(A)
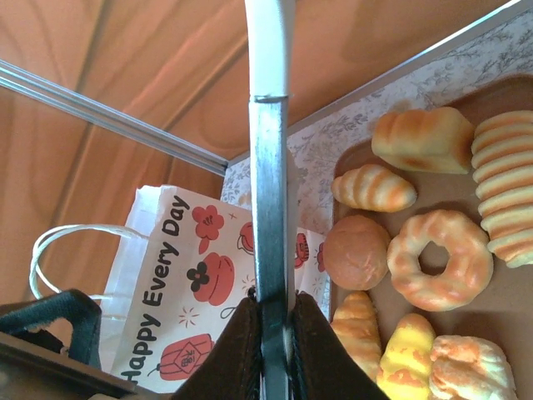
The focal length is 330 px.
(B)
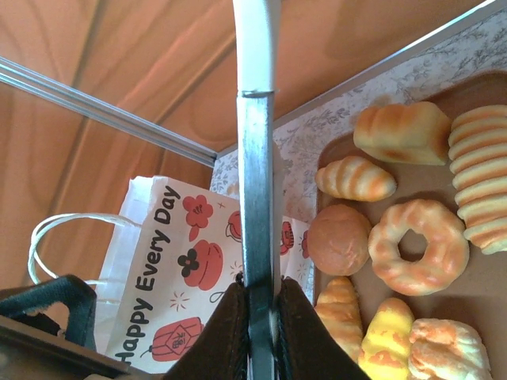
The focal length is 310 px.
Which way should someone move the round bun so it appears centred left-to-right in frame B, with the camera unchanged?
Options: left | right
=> left
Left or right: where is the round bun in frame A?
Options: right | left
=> right
